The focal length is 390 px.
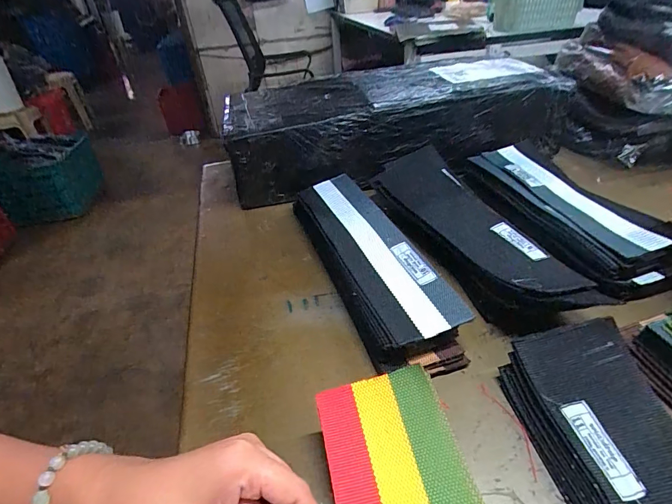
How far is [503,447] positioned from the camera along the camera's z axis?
28.3 cm

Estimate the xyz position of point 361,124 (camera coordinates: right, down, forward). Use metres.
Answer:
(0.035, -0.175, 0.530)

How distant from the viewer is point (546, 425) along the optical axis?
27.7cm

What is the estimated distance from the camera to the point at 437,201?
0.47 metres

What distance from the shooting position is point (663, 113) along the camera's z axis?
1.680 feet

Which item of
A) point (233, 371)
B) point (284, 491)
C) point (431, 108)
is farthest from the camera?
point (431, 108)

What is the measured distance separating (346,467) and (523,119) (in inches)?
21.35

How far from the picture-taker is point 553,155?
0.64 m

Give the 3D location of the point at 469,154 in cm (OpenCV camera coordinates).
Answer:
(20.1, -14.7, 57.9)

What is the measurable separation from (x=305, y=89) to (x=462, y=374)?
510 mm

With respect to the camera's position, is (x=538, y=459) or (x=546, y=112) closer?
(x=538, y=459)

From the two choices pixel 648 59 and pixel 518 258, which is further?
pixel 648 59

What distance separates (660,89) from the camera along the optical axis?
514 millimetres

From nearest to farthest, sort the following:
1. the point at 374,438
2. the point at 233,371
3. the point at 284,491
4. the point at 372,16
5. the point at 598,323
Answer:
the point at 284,491 < the point at 374,438 < the point at 598,323 < the point at 233,371 < the point at 372,16

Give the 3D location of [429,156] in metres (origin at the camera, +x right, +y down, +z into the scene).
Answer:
(0.133, -0.135, 0.549)

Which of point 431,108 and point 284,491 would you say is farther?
point 431,108

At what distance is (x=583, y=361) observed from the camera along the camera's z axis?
295mm

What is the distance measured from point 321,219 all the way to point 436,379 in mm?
237

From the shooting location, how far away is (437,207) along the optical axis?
0.46m

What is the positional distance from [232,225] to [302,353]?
0.871 feet

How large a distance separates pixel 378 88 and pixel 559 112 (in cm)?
27.6

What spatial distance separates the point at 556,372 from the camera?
29.2 centimetres

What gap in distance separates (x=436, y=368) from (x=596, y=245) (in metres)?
0.21
